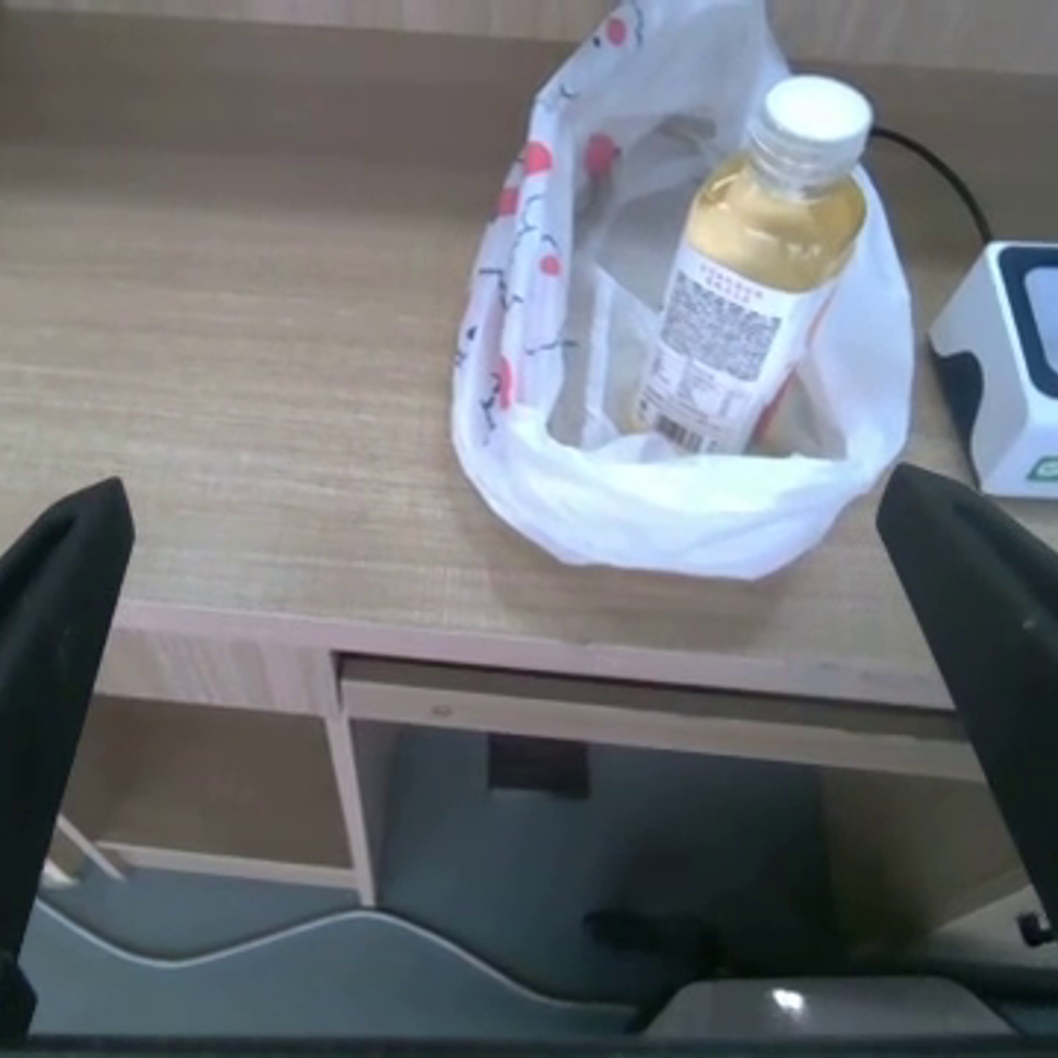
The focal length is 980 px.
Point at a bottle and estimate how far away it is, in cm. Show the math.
Pixel: (780, 207)
Edge pixels: (686, 232), (828, 298)
Span in pixels = sqrt((828 - 686)**2 + (298 - 232)**2) = 157 px
True span ~ 5.8 cm
Depth = focal length * true span / span in pixels = 980 * 5.8 / 157 = 36.2 cm
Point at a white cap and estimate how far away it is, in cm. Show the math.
Pixel: (812, 119)
Edge pixels: (786, 177), (835, 80)
Span in pixels = sqrt((835 - 786)**2 + (177 - 80)**2) = 109 px
True span ~ 3.8 cm
Depth = focal length * true span / span in pixels = 980 * 3.8 / 109 = 34.2 cm
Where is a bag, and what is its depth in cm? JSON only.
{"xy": [642, 107], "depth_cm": 54.2}
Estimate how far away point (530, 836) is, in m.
1.035
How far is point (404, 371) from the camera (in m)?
0.489
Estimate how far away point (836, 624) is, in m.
0.415
